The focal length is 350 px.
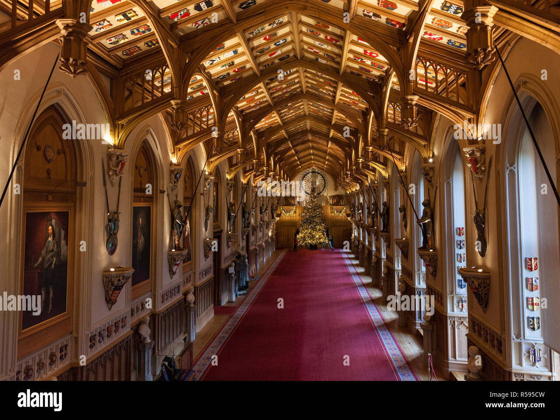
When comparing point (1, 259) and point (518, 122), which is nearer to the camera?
point (1, 259)

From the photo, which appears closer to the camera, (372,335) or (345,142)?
(372,335)

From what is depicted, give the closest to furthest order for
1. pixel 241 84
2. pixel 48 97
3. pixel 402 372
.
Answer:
pixel 48 97
pixel 402 372
pixel 241 84

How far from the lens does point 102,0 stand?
492cm

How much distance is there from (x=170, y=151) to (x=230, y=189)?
5.59m

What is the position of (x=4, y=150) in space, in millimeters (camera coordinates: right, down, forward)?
(-2983, -649, 3825)

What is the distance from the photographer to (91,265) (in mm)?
5540

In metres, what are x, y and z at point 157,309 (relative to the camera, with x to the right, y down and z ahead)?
(-2.83, 2.30, 8.13)

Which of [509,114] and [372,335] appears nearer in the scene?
[509,114]

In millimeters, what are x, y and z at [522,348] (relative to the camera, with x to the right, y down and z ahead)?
(3352, 1912, 4853)

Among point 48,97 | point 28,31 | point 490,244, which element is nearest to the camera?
point 28,31

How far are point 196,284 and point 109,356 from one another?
4563 millimetres

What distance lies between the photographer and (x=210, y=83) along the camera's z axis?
27.8 ft

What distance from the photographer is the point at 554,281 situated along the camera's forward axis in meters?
4.38

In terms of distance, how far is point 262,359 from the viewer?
27.3ft

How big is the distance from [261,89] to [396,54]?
5.90 meters

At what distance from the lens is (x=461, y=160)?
7387 millimetres

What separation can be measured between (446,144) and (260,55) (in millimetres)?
4966

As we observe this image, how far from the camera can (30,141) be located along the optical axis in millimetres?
4416

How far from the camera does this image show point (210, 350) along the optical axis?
9045mm

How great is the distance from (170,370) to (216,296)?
273 inches

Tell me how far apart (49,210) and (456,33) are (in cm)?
669

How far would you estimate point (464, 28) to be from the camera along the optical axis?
5.49 meters
